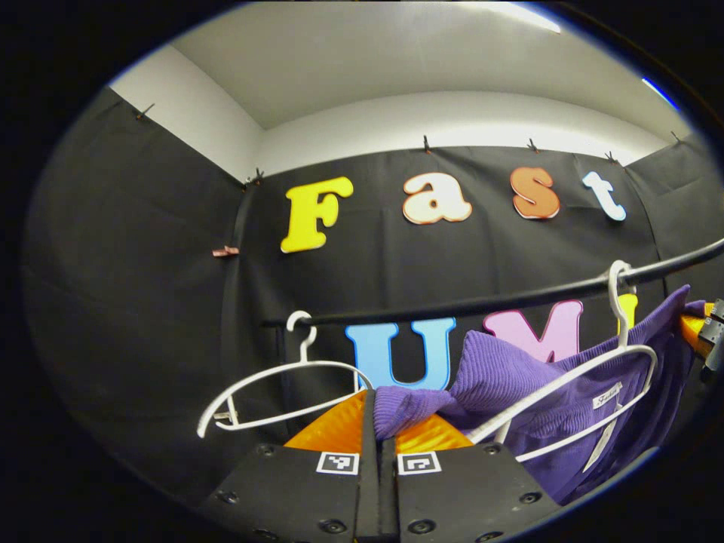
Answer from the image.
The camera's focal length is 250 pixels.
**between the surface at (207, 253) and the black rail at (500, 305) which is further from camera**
surface at (207, 253)

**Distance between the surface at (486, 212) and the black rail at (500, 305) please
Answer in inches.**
25.1

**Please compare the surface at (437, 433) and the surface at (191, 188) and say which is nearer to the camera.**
surface at (437, 433)

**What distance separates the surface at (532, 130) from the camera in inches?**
33.9

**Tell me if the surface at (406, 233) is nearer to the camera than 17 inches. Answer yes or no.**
No.

